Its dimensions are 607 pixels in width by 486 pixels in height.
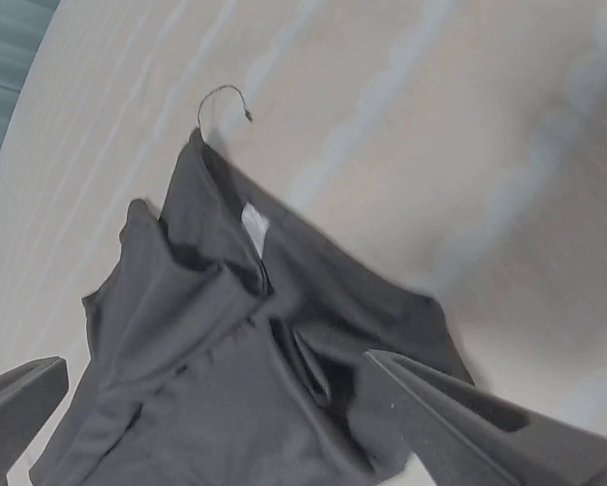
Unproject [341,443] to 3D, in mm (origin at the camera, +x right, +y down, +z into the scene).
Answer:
(19, 80, 125)

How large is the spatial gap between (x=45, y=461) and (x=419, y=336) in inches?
21.48

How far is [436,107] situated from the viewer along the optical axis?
13.9 centimetres

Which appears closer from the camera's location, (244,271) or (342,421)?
(342,421)

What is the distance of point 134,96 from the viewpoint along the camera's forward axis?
0.914 ft

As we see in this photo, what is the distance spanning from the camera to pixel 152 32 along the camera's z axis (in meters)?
0.27

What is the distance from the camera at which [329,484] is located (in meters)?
0.13

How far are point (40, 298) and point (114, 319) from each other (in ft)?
0.93

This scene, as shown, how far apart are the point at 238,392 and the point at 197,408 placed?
0.135 ft

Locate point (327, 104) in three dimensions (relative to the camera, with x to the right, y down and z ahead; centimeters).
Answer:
(1.5, -7.3, 16.8)

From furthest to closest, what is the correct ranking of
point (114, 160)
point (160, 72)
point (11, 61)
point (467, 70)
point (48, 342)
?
point (11, 61), point (48, 342), point (114, 160), point (160, 72), point (467, 70)

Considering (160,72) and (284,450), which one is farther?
(160,72)

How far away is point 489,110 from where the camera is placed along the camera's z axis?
0.13 m

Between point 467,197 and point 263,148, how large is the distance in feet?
0.37

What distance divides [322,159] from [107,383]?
0.862 ft

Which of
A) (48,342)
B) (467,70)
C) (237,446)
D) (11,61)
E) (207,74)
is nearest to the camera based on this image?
(467,70)

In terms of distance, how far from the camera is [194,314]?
197 millimetres

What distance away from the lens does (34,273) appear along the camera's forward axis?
0.43 m

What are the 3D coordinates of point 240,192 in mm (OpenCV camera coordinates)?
(-36, -29, 188)

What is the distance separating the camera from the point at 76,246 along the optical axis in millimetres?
326

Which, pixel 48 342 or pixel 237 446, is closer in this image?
pixel 237 446

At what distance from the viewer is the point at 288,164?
17.8 cm

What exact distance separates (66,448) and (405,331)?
1.385ft
